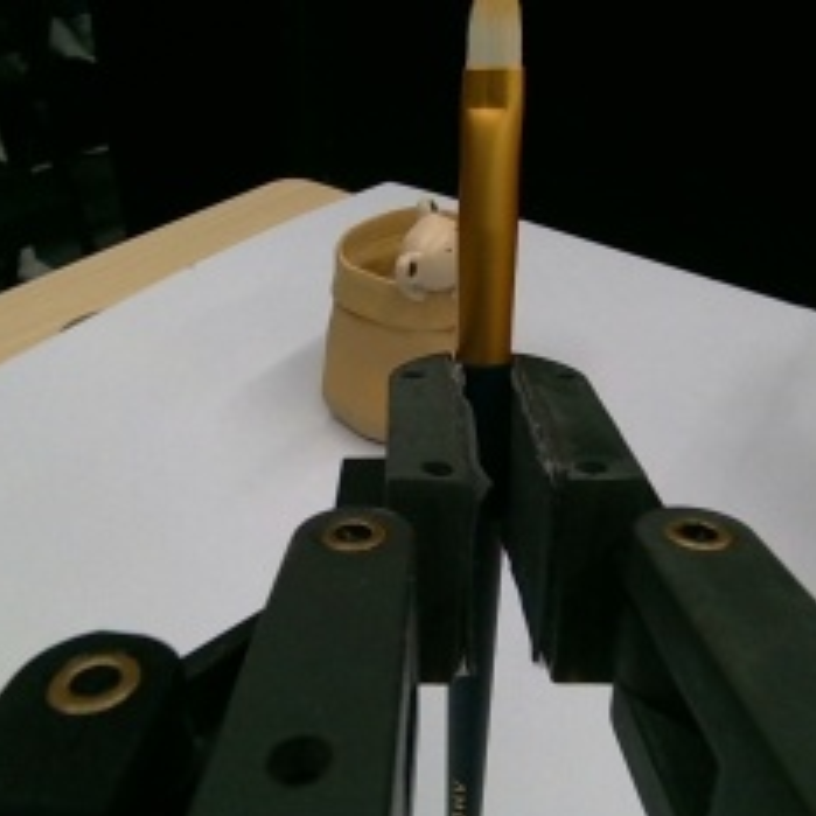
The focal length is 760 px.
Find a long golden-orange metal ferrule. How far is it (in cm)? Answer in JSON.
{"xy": [488, 85], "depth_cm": 8.1}
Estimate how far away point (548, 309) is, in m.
0.433
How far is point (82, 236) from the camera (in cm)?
110.7
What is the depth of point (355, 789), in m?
0.046
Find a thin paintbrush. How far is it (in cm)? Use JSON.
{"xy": [488, 285], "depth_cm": 8.9}
